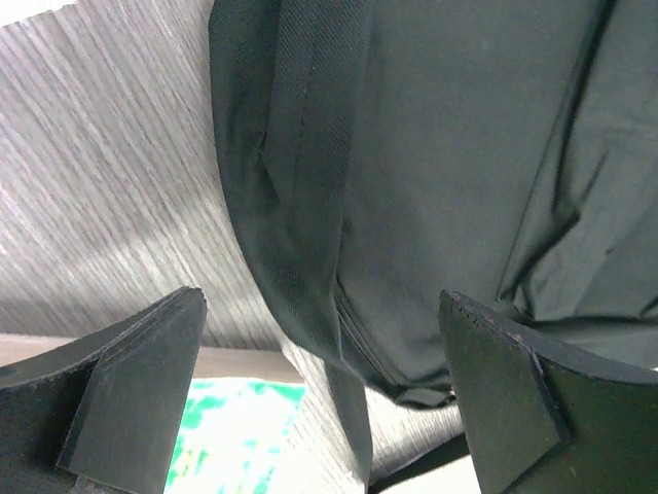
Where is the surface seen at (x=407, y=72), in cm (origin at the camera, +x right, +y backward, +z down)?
(3.5, -18.1, -8.0)

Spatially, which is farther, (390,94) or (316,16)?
(390,94)

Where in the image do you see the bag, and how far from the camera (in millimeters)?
(432, 175), 206 millimeters

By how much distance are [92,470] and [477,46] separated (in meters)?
0.209

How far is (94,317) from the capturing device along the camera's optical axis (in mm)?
169

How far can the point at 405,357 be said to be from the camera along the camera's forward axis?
207 millimetres

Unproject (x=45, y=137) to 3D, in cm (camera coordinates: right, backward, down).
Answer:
(-10.4, -14.6, -4.1)

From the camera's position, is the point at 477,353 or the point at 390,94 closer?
the point at 477,353

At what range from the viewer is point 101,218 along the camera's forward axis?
0.161 metres

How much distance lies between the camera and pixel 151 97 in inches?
6.28

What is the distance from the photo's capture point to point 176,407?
0.121 metres

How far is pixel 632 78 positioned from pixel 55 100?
0.907ft

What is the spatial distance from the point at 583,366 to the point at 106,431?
0.097m

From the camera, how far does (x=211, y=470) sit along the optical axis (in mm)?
185

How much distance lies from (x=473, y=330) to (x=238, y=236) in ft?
0.341

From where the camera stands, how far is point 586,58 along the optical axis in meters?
0.209

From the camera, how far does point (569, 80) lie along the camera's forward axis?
0.692 ft

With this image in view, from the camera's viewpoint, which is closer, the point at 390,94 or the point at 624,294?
the point at 390,94
